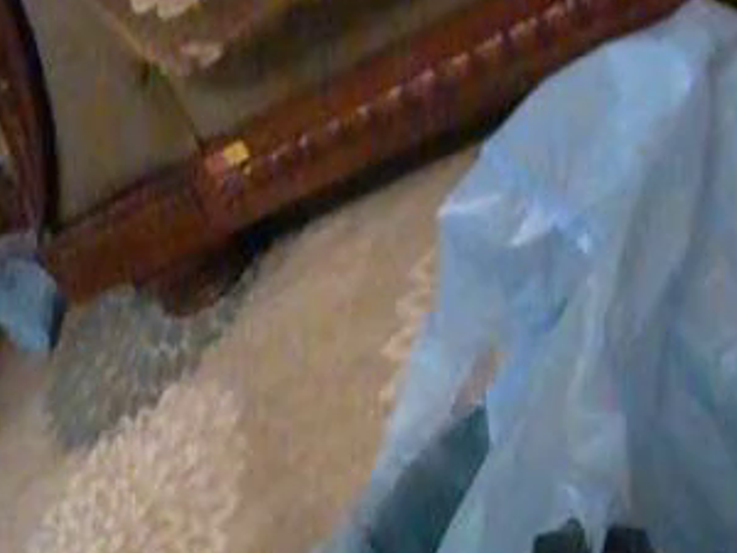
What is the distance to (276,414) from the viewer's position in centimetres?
91.2

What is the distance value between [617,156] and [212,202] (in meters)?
0.76

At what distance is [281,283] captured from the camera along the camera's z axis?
1058mm

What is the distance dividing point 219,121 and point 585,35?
41.8cm

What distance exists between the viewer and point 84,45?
916 millimetres

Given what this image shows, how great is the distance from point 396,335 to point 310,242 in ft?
0.80

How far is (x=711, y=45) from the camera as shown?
0.942ft

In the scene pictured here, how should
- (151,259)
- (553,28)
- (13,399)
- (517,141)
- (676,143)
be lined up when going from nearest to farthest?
(676,143)
(517,141)
(553,28)
(151,259)
(13,399)

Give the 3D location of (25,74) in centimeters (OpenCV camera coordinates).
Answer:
(-35.5, -16.1, 94.8)

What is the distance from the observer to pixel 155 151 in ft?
3.22

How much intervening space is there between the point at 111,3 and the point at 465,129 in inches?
15.91

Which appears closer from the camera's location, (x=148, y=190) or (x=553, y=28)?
(x=553, y=28)

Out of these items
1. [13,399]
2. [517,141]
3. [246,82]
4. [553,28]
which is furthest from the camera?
[13,399]

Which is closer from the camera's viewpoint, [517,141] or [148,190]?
[517,141]

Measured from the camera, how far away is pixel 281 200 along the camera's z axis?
97.5 cm

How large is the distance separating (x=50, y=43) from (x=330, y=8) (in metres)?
0.30

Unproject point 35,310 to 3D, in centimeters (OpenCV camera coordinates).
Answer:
(-48.2, 4.0, 131.8)

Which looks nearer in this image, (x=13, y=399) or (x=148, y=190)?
(x=148, y=190)

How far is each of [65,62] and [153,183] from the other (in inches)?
5.35

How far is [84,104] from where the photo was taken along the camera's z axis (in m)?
0.96

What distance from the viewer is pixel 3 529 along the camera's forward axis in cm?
108.2

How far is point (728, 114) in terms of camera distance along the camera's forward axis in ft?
0.91

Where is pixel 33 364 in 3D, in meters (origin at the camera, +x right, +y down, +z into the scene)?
(-0.481, 0.099, 1.306)
